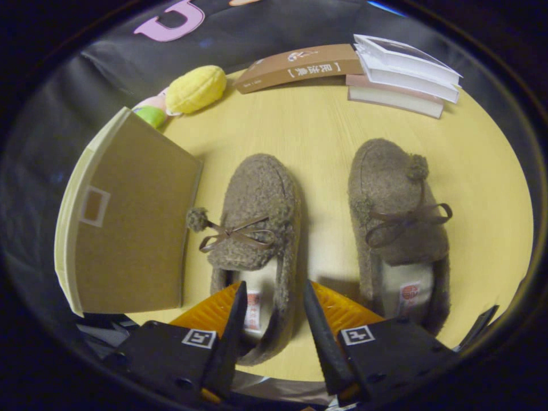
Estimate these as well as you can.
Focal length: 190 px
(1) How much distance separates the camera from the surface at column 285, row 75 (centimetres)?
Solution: 28.2 centimetres
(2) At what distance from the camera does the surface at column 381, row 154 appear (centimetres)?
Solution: 14.5 centimetres
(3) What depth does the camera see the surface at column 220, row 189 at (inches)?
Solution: 10.1 inches
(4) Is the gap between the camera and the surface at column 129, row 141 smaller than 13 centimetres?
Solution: No
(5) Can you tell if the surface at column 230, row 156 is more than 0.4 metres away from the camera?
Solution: No
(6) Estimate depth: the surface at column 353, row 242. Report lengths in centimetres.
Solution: 17.2 centimetres
